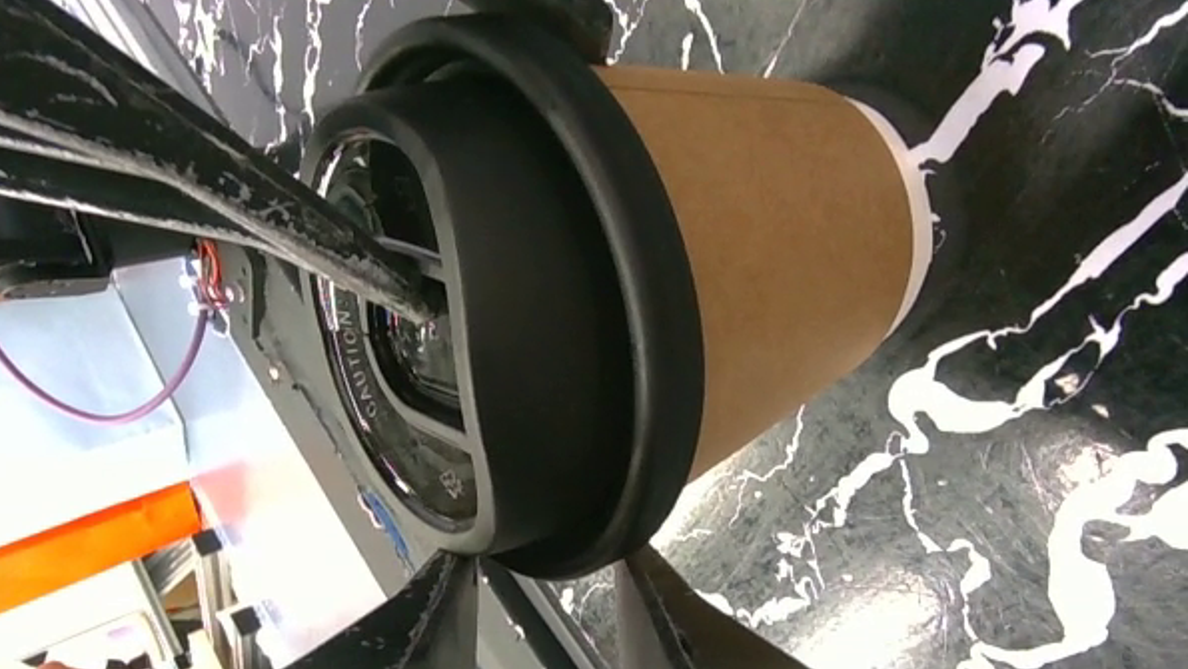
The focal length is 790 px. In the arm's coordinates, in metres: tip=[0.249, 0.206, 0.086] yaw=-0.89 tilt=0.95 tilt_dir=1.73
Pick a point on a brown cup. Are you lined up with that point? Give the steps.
Brown cup: at (769, 220)
Where the gripper would land if lowered straight down: (801, 430)
Gap right in the picture ≈ 0.029 m, after correcting for the viewing angle (in raw pixels, the point is left of the landing spot)
Gap up in the picture ≈ 0.063 m
Picture right, in the arm's axes = (cos(yaw), sin(yaw)) = (cos(-0.89), sin(-0.89)) = (0.629, -0.777)
Picture up, in the arm's axes = (-sin(yaw), cos(yaw)) = (0.777, 0.629)
Move = gap right × picture right + gap up × picture up = 0.029 × (0.629, -0.777) + 0.063 × (0.777, 0.629) = (0.067, 0.017) m
Target = tip + move = (0.249, 0.206) + (0.067, 0.017) = (0.316, 0.223) m
Length of the move = √(0.067² + 0.017²) = 0.069 m
Lined up (within 0.02 m)? 0.069 ≥ 0.02, so no
